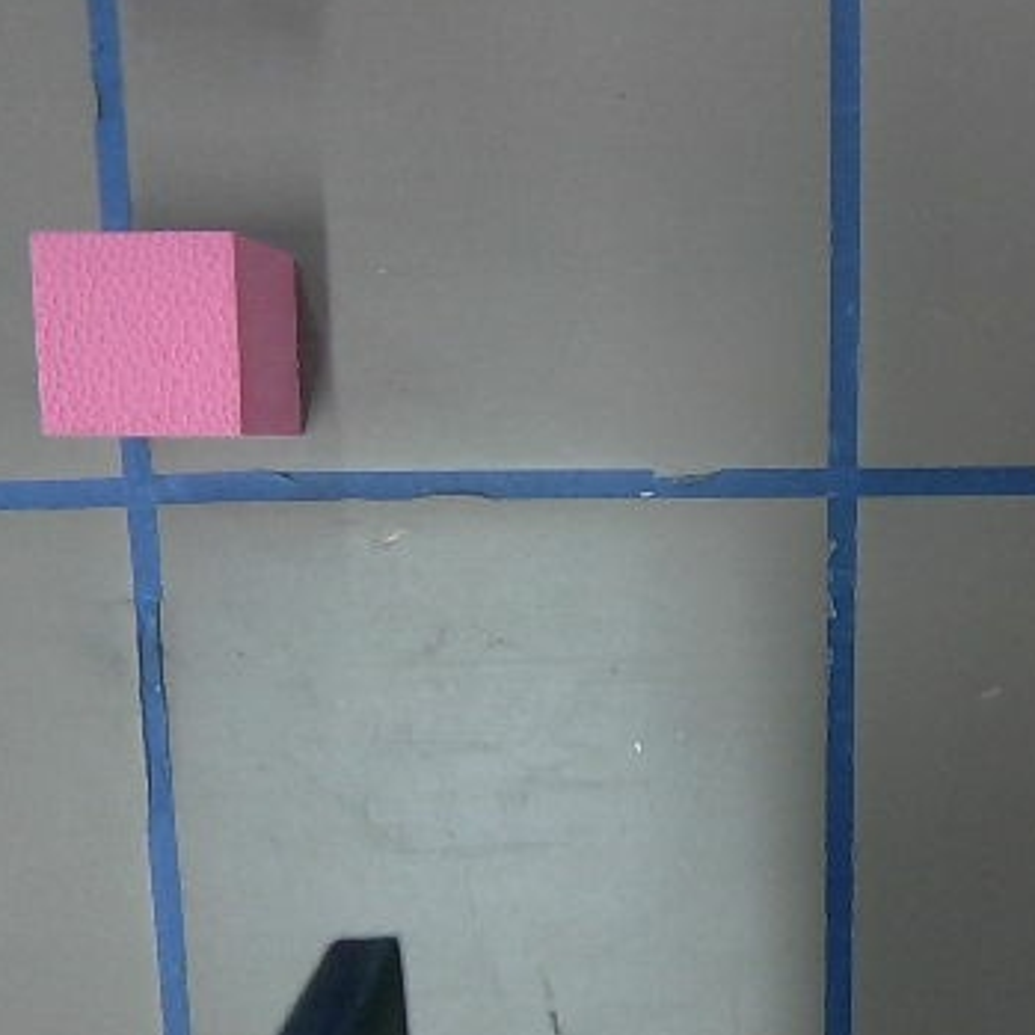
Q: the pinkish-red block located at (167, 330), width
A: Approximately 78 millimetres.
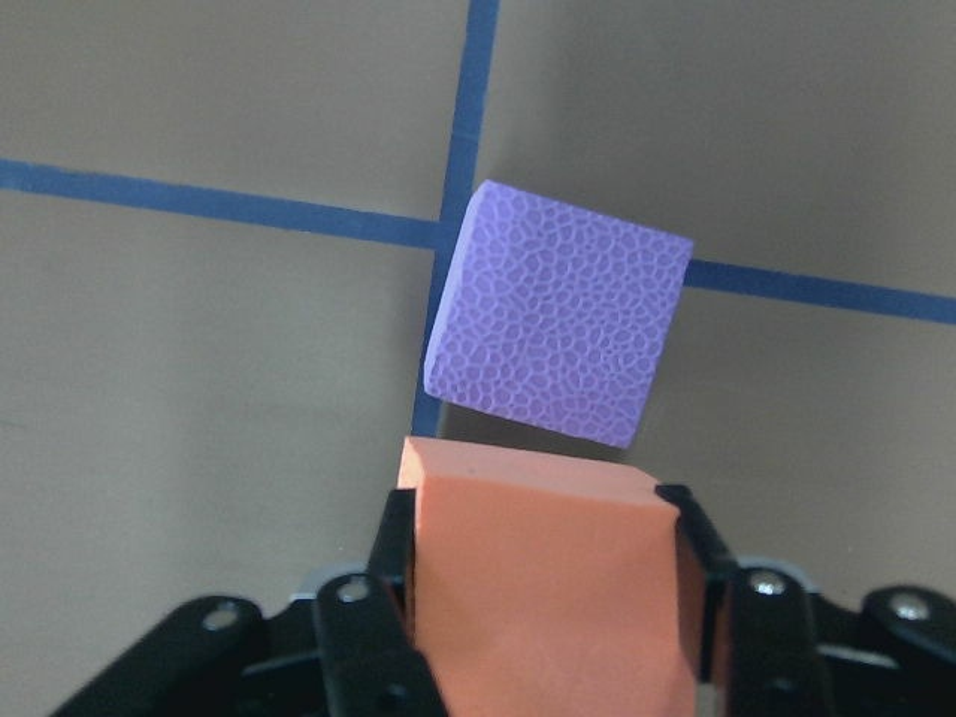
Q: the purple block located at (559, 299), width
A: Approximately 60 millimetres.
